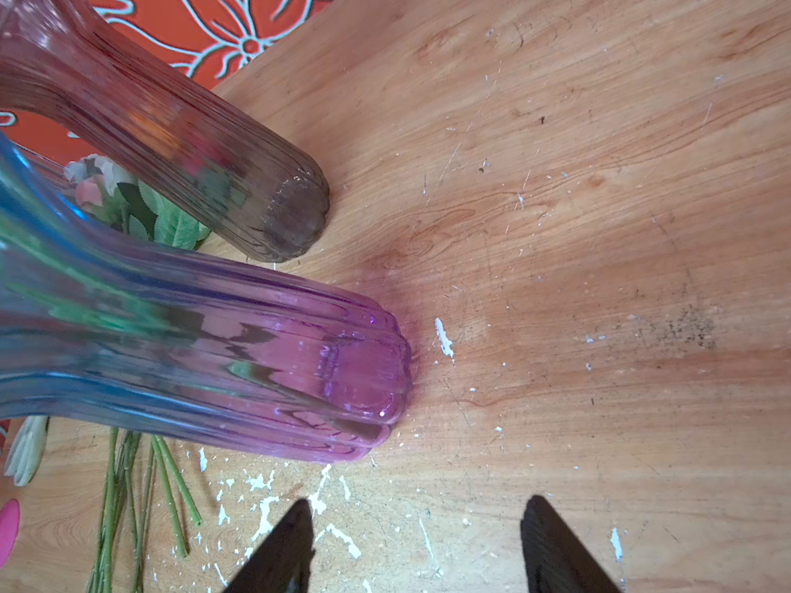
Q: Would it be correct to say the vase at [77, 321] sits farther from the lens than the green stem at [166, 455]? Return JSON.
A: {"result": "no"}
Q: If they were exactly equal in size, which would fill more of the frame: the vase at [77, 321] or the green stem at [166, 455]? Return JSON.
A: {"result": "the vase"}
